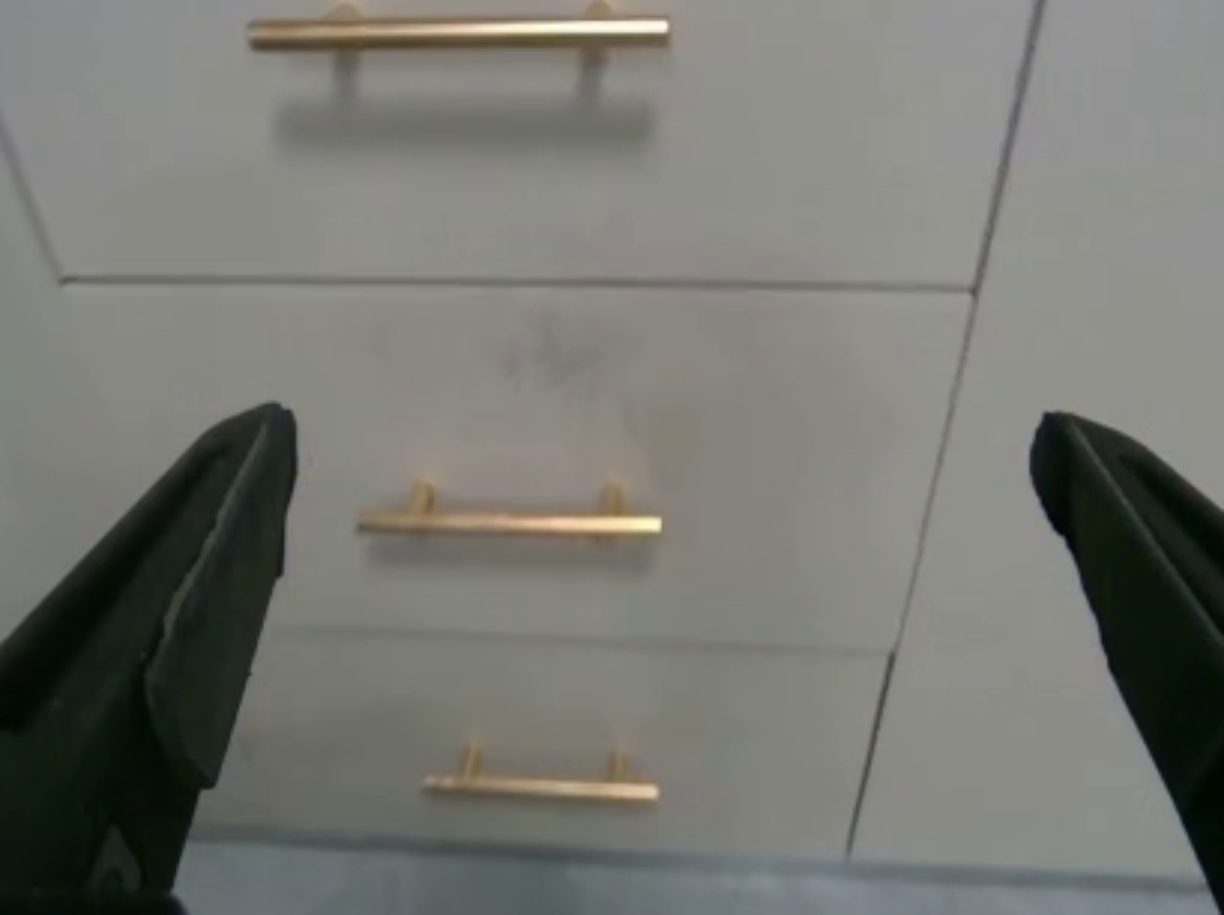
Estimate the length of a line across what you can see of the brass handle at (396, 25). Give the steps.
Physical size ~ 14.5 cm
Edges: (249, 25), (668, 25)
Size in pixels = 668 - 249 = 419 px
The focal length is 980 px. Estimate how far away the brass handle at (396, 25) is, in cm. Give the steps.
Distance from the camera = focal length * physical size / size in pixels = 980 * 14.5 / 419 = 33.9 cm
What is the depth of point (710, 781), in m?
0.68
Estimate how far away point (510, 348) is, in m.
0.45
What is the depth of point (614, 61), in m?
0.36
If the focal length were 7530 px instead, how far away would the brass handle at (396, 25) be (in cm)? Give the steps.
Distance from the camera = focal length * physical size / size in pixels = 7530 * 14.5 / 419 = 260.6 cm
